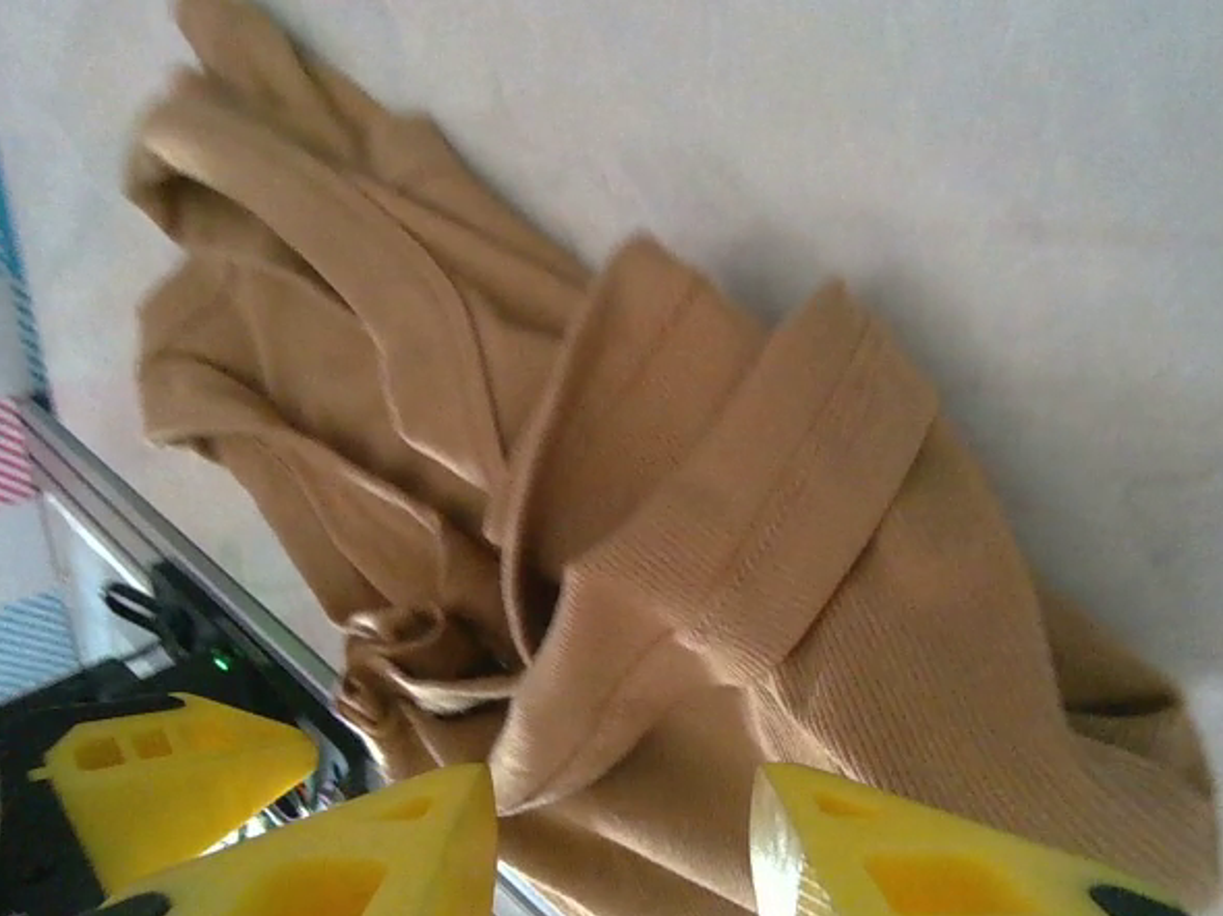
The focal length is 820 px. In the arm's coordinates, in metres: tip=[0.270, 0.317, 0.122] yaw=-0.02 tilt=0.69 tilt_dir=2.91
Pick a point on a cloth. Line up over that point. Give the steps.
Cloth: at (743, 521)
Going straight down, the gripper lands at: (841, 617)
Offset right in the image ≈ -0.018 m
Offset up in the image ≈ 0.014 m
Image right, in the arm's axes = (cos(yaw), sin(yaw)) = (cos(-0.02), sin(-0.02)) = (1.000, -0.020)
Image up, in the arm's axes = (-sin(yaw), cos(yaw)) = (0.020, 1.000)
Move = offset right · image right + offset up · image up = -0.018 · (1.000, -0.020) + 0.014 · (0.020, 1.000) = (-0.018, 0.014) m
Goal = tip + move = (0.270, 0.317) + (-0.018, 0.014) = (0.252, 0.331) m
Distance to move = √((-0.018)² + 0.014²) = 0.023 m
Already lined up (within 0.02 m)? 0.023 ≥ 0.02, so no
